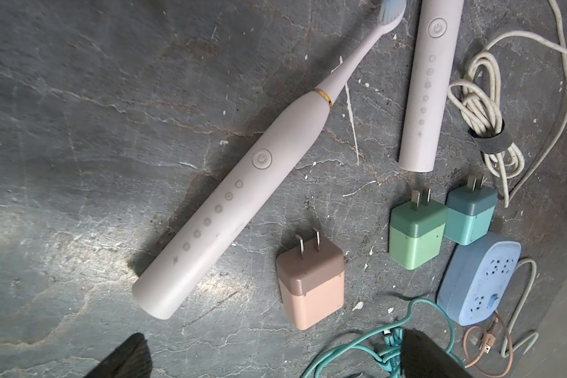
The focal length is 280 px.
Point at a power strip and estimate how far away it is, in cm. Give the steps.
Pixel: (481, 268)
Edges: (458, 323), (495, 233)
Span in pixels = √((495 − 458)² + (323 − 233)²) = 97 px
Physical span ≈ 9.8 cm
Depth = focal length × physical span ÷ span in pixels = 280 × 9.8 ÷ 97 = 28.3 cm
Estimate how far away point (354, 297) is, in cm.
24.9
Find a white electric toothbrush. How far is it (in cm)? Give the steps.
Pixel: (165, 284)
Edges: (144, 309), (406, 3)
Span in pixels = √((406 − 144)² + (309 − 3)²) = 403 px
Physical span ≈ 20.7 cm
Depth = focal length × physical span ÷ span in pixels = 280 × 20.7 ÷ 403 = 14.4 cm
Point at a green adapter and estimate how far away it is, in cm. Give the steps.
Pixel: (416, 217)
Edges: (389, 226), (443, 232)
Span in pixels = √((443 − 389)² + (232 − 226)²) = 54 px
Physical span ≈ 4.4 cm
Depth = focal length × physical span ÷ span in pixels = 280 × 4.4 ÷ 54 = 22.8 cm
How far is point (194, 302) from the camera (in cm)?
17.2
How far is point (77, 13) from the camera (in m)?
0.109
